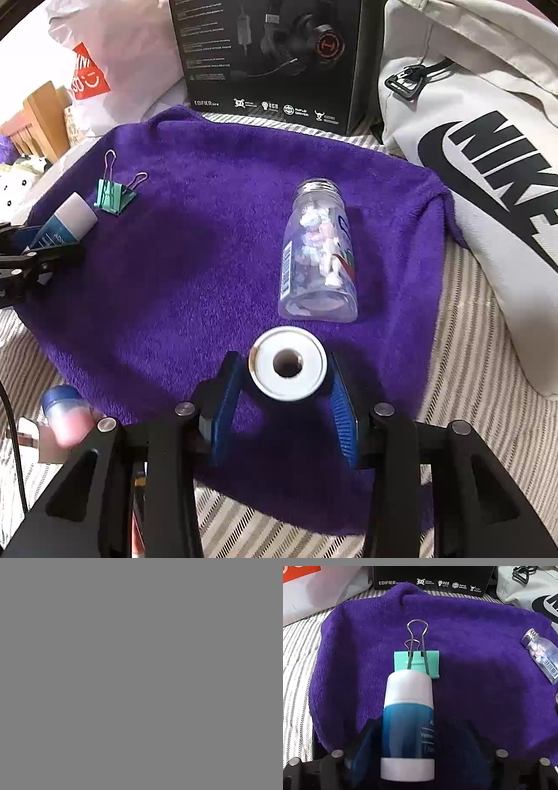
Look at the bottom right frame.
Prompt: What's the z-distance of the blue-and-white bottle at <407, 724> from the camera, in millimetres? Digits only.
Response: 91

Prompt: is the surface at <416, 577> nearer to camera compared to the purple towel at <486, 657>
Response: Nope

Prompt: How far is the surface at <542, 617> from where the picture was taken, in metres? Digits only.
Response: 0.203

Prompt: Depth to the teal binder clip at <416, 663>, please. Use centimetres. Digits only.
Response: 14.1

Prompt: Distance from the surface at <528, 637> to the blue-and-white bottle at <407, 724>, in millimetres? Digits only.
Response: 202

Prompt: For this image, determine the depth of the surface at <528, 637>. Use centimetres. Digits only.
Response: 18.0

